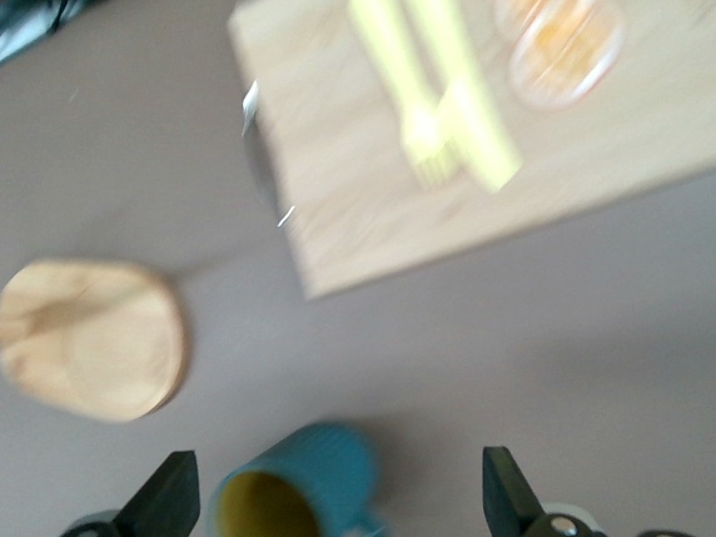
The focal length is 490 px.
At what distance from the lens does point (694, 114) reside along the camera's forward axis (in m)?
0.295

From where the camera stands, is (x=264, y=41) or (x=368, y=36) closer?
(x=368, y=36)

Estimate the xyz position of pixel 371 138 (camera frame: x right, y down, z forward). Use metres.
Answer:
(0.010, -0.094, 0.352)

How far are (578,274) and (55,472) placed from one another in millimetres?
485

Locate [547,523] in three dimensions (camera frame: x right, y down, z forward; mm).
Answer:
(42, 56, 103)

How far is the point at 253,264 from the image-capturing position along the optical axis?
0.386m

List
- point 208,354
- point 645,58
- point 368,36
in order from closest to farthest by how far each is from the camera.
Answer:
1. point 645,58
2. point 368,36
3. point 208,354

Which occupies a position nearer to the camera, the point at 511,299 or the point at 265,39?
the point at 511,299

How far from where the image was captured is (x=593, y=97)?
310mm

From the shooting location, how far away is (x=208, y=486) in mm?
396

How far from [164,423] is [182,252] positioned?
146 millimetres

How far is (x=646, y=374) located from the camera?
312 mm

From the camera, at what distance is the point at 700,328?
0.305m

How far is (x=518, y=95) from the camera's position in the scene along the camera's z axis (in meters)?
0.317

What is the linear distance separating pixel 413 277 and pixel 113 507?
0.341m

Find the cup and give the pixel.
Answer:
[296,497]

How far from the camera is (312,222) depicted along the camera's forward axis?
0.368 meters

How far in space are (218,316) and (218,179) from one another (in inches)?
4.34
